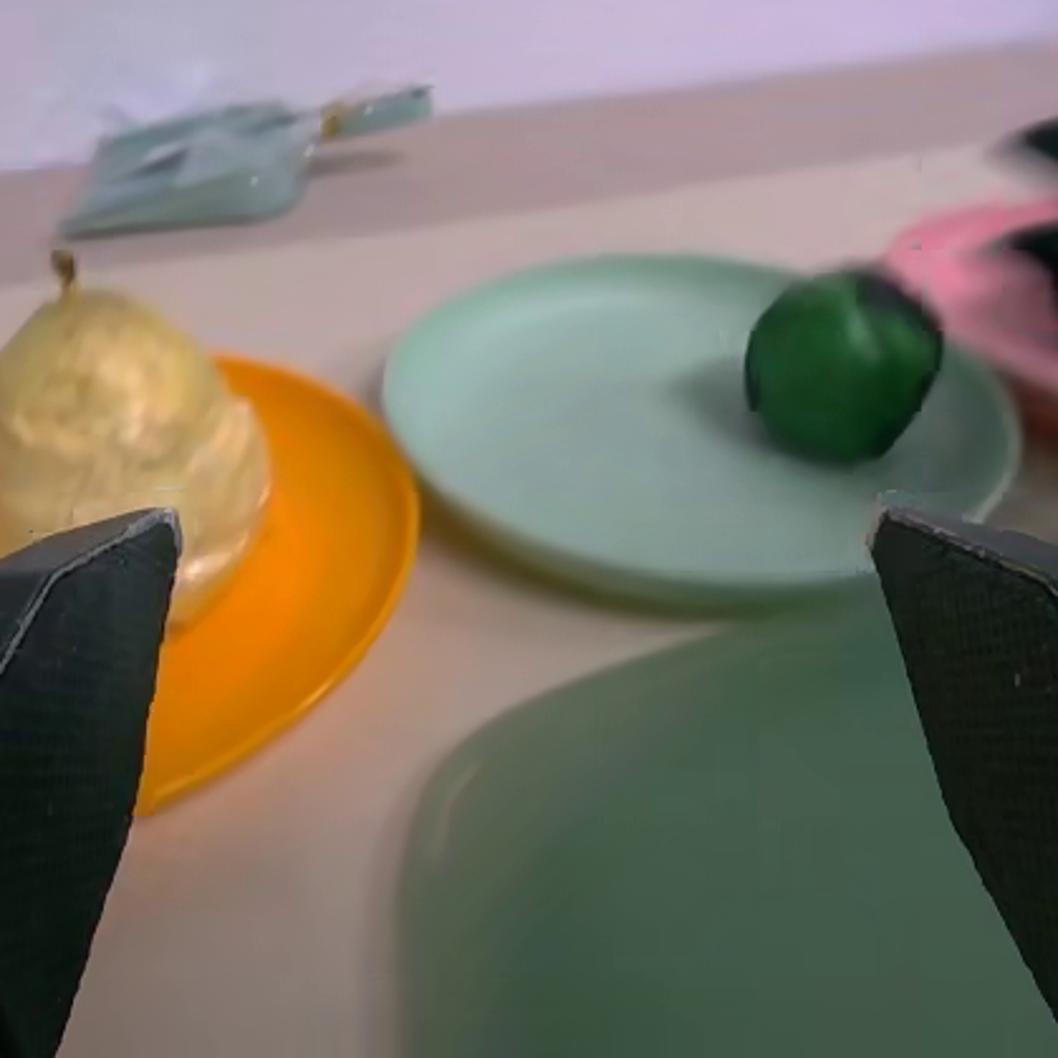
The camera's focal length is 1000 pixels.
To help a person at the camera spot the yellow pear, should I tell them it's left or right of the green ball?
left

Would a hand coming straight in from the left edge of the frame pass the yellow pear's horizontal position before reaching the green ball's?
yes

